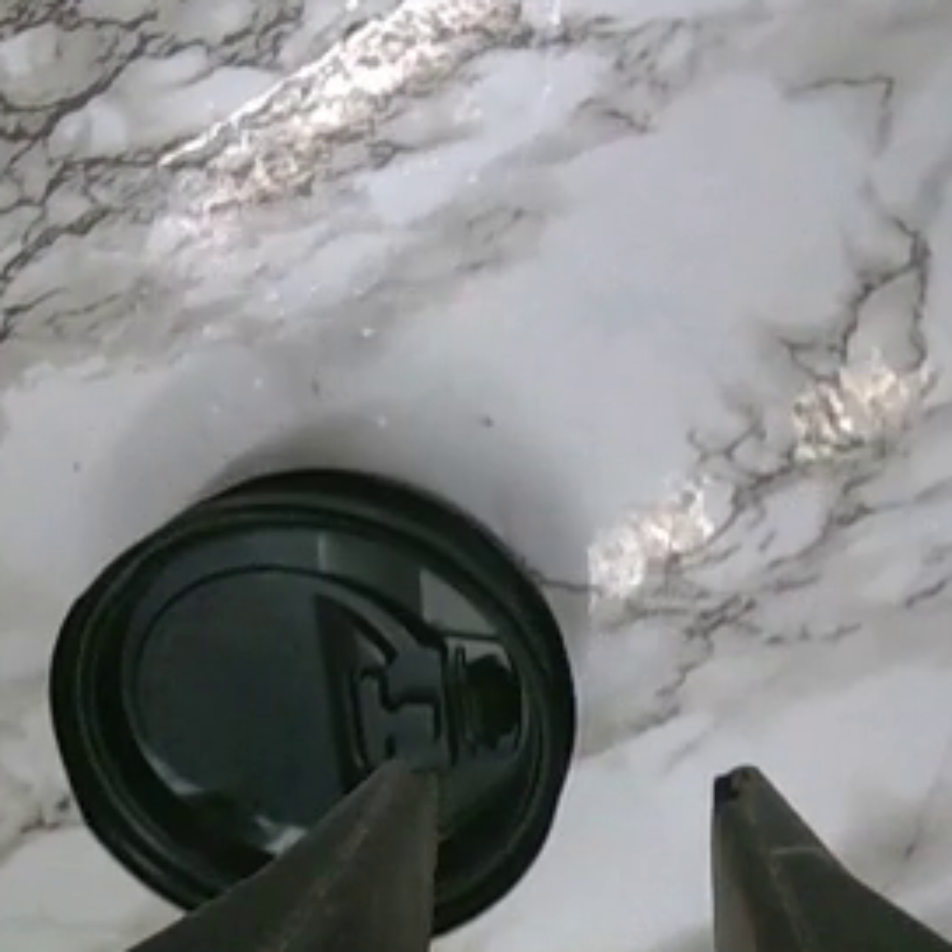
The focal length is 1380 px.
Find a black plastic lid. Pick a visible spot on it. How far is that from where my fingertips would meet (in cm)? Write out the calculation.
Where the fingertips would meet: at (570, 788), depth ≈ 14.9 cm
Black plastic lid: at (320, 624), depth ≈ 24.9 cm
Forward = object depth - fingertip depth = 24.9 - 14.9 = 10.0 cm
Right of the fingertips ≈ -5.0 cm
Down from the fingertips ≈ -1.7 cm
Total distance = sqrt(forward^2 + right^2 + down^2) = sqrt(10.0^2 + (-5.0)^2 + (-1.7)^2) = 11.3 cm
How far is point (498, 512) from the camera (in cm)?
26.6
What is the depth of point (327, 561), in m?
0.243
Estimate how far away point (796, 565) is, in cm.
26.9
